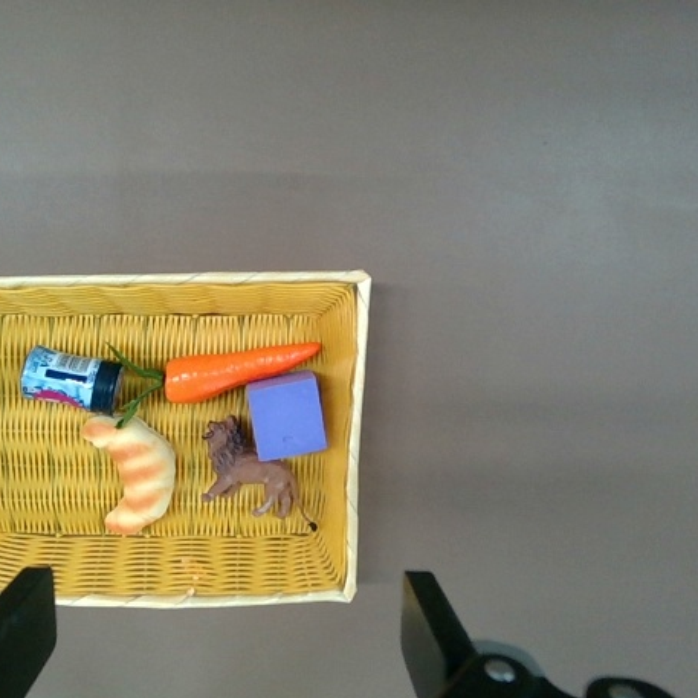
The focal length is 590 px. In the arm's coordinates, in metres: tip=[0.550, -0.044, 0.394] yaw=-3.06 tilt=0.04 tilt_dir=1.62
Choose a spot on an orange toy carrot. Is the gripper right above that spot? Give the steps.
Orange toy carrot: at (240, 370)
Going straight down, the gripper lands at: (258, 371)
Error right in the picture ≈ -0.016 m
Error up in the picture ≈ 0.001 m
Picture right, in the arm's axes = (cos(yaw), sin(yaw)) = (cos(-3.06), sin(-3.06)) = (-0.997, -0.082)
Picture up, in the arm's axes = (-sin(yaw), cos(yaw)) = (0.082, -0.997)
Move = error right × picture right + error up × picture up = -0.016 × (-0.997, -0.082) + 0.001 × (0.082, -0.997) = (0.016, 0.000) m
Goal = tip + move = (0.550, -0.044) + (0.016, 0.000) = (0.566, -0.044) m
Length of the move = √(0.016² + 0.000²) = 0.016 m
Lined up (within 0.02 m)? 0.016 < 0.02, so yes
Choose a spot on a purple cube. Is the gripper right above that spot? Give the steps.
Purple cube: at (286, 414)
Going straight down, the gripper lands at: (258, 371)
Error right in the picture ≈ 0.023 m
Error up in the picture ≈ -0.032 m
Picture right, in the arm's axes = (cos(yaw), sin(yaw)) = (cos(-3.06), sin(-3.06)) = (-0.997, -0.082)
Picture up, in the arm's axes = (-sin(yaw), cos(yaw)) = (0.082, -0.997)
Move = error right × picture right + error up × picture up = 0.023 × (-0.997, -0.082) + (-0.032) × (0.082, -0.997) = (-0.026, 0.030) m
Goal = tip + move = (0.550, -0.044) + (-0.026, 0.030) = (0.524, -0.014) m
Length of the move = √((-0.026)² + 0.030²) = 0.040 m
Lined up (within 0.02 m)? 0.040 ≥ 0.02, so no
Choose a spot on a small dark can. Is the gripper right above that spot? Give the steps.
Small dark can: at (67, 378)
Going straight down, the gripper lands at: (258, 371)
Error right in the picture ≈ -0.162 m
Error up in the picture ≈ -0.001 m
Picture right, in the arm's axes = (cos(yaw), sin(yaw)) = (cos(-3.06), sin(-3.06)) = (-0.997, -0.082)
Picture up, in the arm's axes = (-sin(yaw), cos(yaw)) = (0.082, -0.997)
Move = error right × picture right + error up × picture up = -0.162 × (-0.997, -0.082) + (-0.001) × (0.082, -0.997) = (0.161, 0.014) m
Goal = tip + move = (0.550, -0.044) + (0.161, 0.014) = (0.711, -0.030) m
Length of the move = √(0.161² + 0.014²) = 0.162 m
Lined up (within 0.02 m)? 0.162 ≥ 0.02, so no
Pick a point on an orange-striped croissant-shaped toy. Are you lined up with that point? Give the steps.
Orange-striped croissant-shaped toy: at (135, 474)
Going straight down, the gripper lands at: (258, 371)
Error right in the picture ≈ -0.112 m
Error up in the picture ≈ -0.090 m
Picture right, in the arm's axes = (cos(yaw), sin(yaw)) = (cos(-3.06), sin(-3.06)) = (-0.997, -0.082)
Picture up, in the arm's axes = (-sin(yaw), cos(yaw)) = (0.082, -0.997)
Move = error right × picture right + error up × picture up = -0.112 × (-0.997, -0.082) + (-0.090) × (0.082, -0.997) = (0.104, 0.099) m
Goal = tip + move = (0.550, -0.044) + (0.104, 0.099) = (0.654, 0.055) m
Length of the move = √(0.104² + 0.099²) = 0.144 m
Lined up (within 0.02 m)? 0.144 ≥ 0.02, so no
